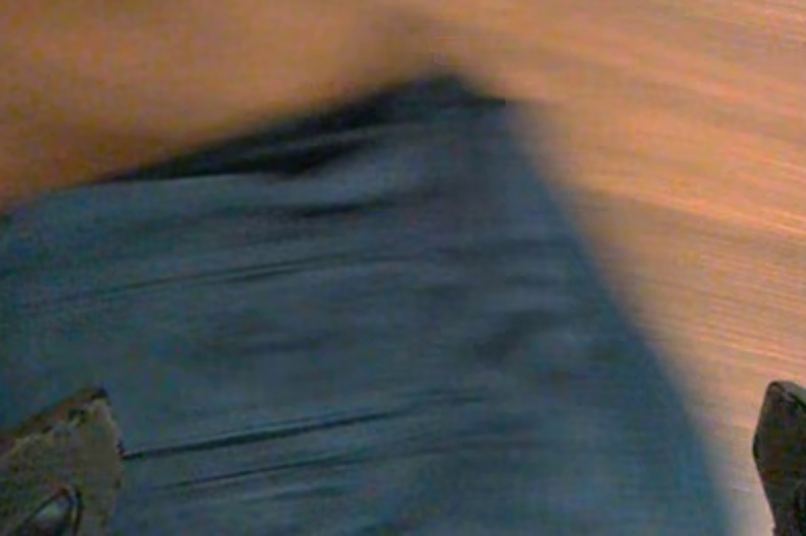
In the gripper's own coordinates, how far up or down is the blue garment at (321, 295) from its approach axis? Go 88 mm down.
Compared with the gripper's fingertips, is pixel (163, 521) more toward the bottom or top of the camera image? Pixel (163, 521) is nearer the bottom of the camera image than the gripper's fingertips.
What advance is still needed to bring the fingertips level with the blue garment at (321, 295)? About 155 mm, forward only.
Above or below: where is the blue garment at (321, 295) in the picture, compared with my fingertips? The blue garment at (321, 295) appears above the fingertips in the picture.
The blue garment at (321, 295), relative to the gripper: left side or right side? Pretty sure it's left.
